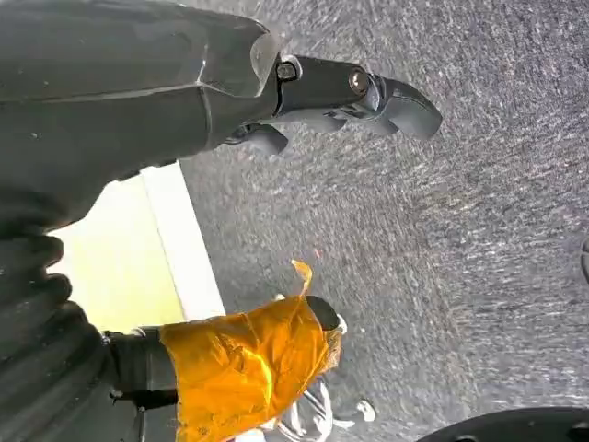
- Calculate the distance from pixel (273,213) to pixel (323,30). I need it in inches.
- about 16.9 inches
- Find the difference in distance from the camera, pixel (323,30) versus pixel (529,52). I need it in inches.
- about 10.1 inches
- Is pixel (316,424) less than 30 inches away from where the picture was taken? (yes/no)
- no
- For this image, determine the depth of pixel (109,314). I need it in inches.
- about 45.5 inches
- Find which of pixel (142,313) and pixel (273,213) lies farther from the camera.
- pixel (142,313)
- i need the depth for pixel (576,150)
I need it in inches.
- about 18.8 inches
